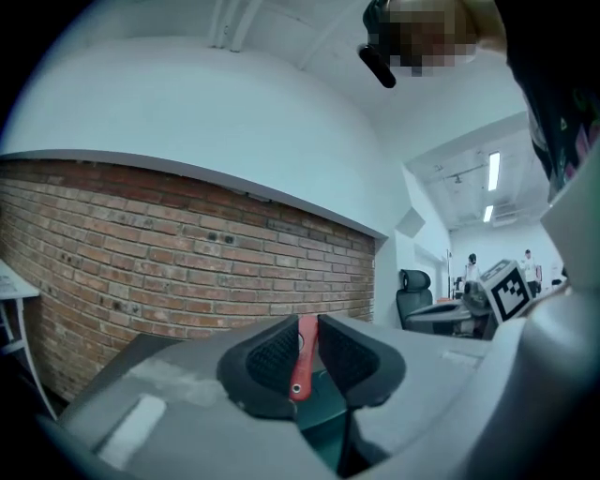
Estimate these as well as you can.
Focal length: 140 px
Report the depth value at the spot at (219, 271). Roughly is fine. Tell me briefly.
53 cm.
In the actual world, the spot at (403, 283) is how far from the spot at (347, 204)? Roughly is fine. Answer in a sentence.
It comes to 70 cm.
Please report the distance between the lens and the spot at (238, 165). Roughly is fine. Answer in a sentence.
It's 49 cm away.
